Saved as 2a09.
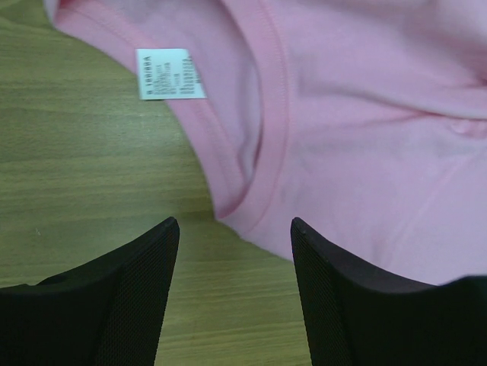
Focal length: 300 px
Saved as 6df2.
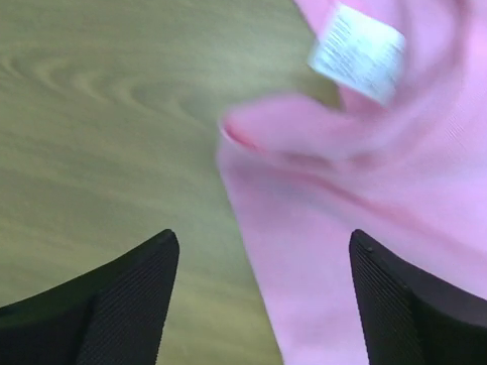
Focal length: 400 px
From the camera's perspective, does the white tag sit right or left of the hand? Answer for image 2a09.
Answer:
Left.
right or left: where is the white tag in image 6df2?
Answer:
Right.
